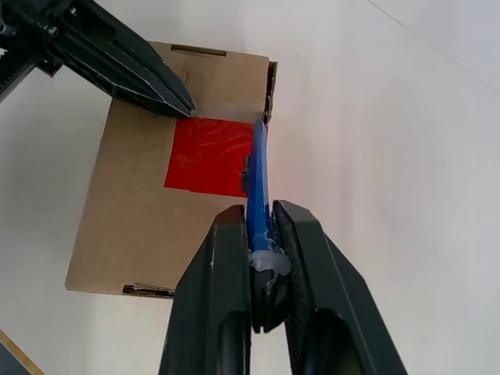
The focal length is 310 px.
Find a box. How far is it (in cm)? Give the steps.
Position in the image: (167, 173)
Endpoints: (142, 294), (206, 48)
Size in the image = sqrt((206 - 142)^2 + (294 - 48)^2) = 254 px
Real size ≈ 13.6 cm
Distance from the camera = focal length * real size / size in the image = 310 * 13.6 / 254 = 16.6 cm
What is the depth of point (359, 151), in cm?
24.0
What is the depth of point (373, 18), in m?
0.28
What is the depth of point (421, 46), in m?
0.27
